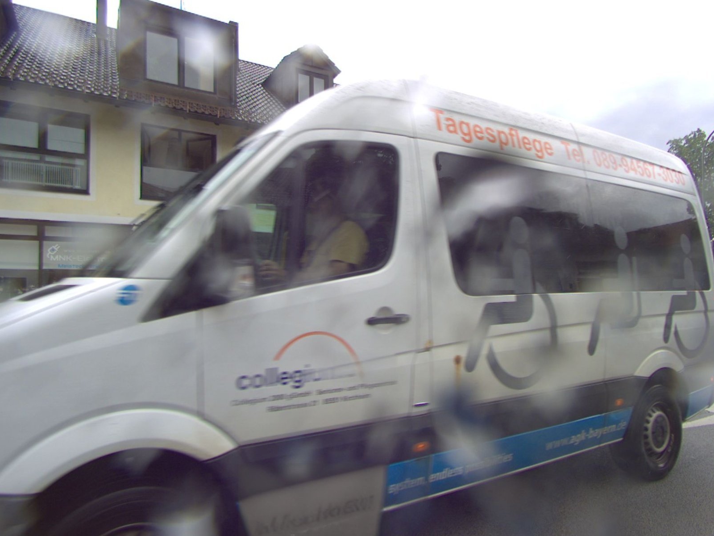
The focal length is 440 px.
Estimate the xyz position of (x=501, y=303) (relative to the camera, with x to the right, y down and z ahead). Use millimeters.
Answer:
(835, 194, 2575)

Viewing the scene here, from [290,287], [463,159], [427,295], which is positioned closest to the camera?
[290,287]

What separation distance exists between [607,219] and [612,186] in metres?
0.26

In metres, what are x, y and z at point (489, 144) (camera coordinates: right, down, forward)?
(0.79, -0.71, 2.68)

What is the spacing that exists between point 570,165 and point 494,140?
30.0 inches

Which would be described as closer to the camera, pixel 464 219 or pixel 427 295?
pixel 427 295

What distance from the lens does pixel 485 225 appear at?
104 inches

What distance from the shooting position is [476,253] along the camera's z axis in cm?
248

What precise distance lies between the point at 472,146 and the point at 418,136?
1.25 ft

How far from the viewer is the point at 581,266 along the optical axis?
2.98 meters

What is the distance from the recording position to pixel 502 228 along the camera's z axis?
8.65ft

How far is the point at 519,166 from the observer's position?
2747mm

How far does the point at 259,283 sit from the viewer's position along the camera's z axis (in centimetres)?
201

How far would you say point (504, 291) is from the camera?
2.60 m

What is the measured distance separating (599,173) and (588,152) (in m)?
0.16

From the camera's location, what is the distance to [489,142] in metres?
2.71

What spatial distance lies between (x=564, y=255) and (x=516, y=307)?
45 centimetres

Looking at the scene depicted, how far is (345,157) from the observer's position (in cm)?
282

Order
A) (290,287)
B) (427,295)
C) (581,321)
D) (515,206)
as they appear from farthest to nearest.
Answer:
(581,321) → (515,206) → (427,295) → (290,287)

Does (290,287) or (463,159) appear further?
(463,159)

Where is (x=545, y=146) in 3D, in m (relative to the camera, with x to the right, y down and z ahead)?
(1.25, -0.78, 2.99)

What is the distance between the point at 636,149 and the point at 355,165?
8.40ft

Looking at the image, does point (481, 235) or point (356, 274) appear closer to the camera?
point (356, 274)
